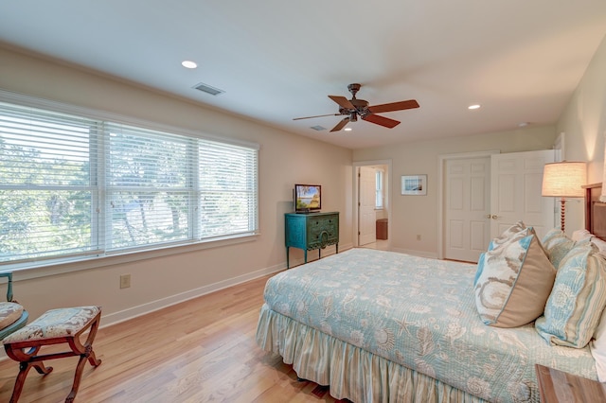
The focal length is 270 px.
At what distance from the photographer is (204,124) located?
3369 mm

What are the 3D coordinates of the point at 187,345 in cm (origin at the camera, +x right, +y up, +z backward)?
(-98, -123, -225)

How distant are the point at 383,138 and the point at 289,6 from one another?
3.88 meters

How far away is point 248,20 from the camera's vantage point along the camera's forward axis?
173 cm

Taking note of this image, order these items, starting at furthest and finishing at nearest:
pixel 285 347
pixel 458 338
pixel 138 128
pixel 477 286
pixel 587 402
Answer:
pixel 138 128, pixel 285 347, pixel 477 286, pixel 458 338, pixel 587 402

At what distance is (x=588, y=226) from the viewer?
7.06ft

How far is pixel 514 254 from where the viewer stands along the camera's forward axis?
1353 millimetres

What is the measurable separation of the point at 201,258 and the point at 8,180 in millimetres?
1855

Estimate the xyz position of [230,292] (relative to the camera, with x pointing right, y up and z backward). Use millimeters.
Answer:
(-933, -1177, -3414)

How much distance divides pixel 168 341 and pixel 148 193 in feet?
4.96

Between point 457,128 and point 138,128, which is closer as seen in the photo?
point 138,128

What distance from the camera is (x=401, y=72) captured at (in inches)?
95.1

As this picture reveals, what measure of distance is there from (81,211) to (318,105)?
271 cm

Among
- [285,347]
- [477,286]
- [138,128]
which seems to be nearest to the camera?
[477,286]

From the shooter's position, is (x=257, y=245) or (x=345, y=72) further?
(x=257, y=245)

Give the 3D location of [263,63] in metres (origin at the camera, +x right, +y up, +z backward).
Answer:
(-0.34, 1.19, -2.29)

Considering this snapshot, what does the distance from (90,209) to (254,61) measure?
80.3 inches

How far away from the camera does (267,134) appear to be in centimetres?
420

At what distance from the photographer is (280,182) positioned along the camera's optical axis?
14.5 feet

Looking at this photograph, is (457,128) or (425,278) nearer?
(425,278)

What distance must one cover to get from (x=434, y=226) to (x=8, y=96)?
5996 mm

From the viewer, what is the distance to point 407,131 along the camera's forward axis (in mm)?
4621

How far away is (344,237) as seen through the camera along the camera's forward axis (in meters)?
5.98
